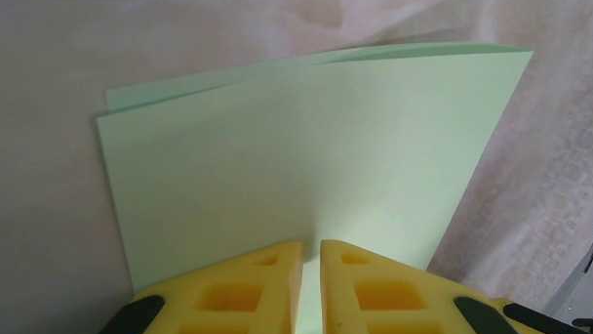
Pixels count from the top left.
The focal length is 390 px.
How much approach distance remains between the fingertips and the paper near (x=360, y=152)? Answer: 1 cm.
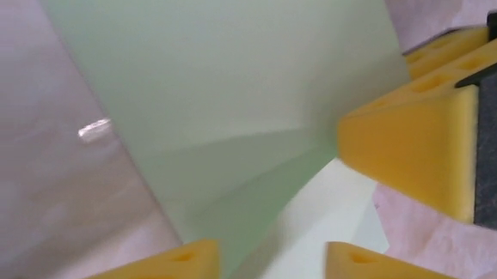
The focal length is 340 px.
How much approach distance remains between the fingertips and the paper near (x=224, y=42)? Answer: 6 cm.
